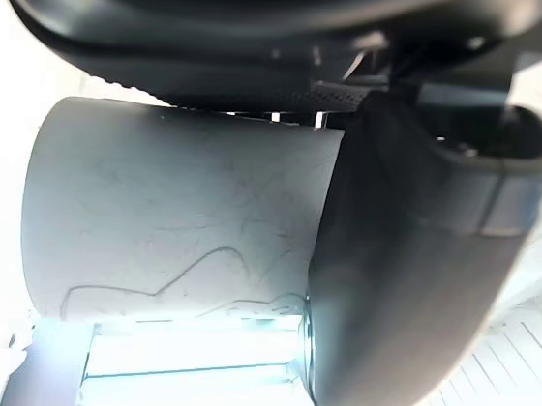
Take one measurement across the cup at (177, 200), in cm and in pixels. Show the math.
Real size ≈ 6.1 cm
Edges: (161, 320), (190, 112)
Size in pixels = √((190 − 161)² + (320 − 112)²) = 210 px
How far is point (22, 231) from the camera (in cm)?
7.1
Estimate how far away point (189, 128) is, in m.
0.084
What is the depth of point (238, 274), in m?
0.080
